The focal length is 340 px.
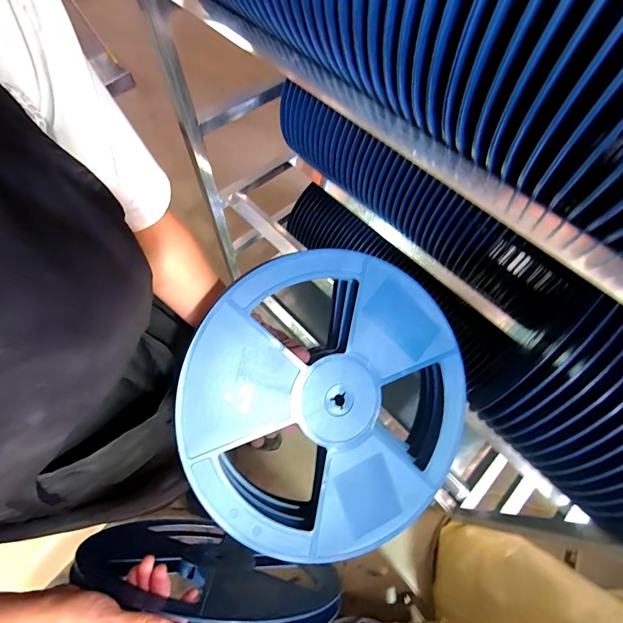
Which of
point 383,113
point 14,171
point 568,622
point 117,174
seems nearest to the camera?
point 14,171

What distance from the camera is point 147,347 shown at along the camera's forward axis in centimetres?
39.4

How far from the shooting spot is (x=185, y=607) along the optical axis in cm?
31.6

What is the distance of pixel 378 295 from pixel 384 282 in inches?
0.66

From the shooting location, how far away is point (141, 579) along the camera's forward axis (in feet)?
1.10

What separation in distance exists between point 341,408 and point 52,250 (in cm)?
29.1

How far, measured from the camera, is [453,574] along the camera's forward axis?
868mm

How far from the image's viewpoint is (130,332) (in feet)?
0.92

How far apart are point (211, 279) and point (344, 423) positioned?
0.22 metres

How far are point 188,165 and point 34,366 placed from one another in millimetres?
619

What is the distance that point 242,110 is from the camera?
0.76m

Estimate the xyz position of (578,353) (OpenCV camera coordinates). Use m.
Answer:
(0.342, 0.054, 0.436)

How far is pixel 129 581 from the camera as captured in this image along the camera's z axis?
1.128 feet

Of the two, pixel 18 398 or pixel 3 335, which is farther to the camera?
pixel 18 398

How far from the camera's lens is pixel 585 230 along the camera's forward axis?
0.31m

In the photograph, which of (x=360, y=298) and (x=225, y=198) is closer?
(x=360, y=298)

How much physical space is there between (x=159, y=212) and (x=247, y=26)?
334 mm

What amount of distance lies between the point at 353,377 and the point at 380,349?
1.93 inches

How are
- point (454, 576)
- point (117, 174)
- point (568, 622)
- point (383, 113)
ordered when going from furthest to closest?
point (454, 576)
point (568, 622)
point (383, 113)
point (117, 174)

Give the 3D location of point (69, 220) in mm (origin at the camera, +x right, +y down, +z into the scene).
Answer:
(-149, -56, 211)

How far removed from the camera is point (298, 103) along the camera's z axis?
74.8cm

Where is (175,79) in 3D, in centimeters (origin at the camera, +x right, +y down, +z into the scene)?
(-23.9, -40.8, 60.0)

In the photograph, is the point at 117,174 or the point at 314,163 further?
the point at 314,163
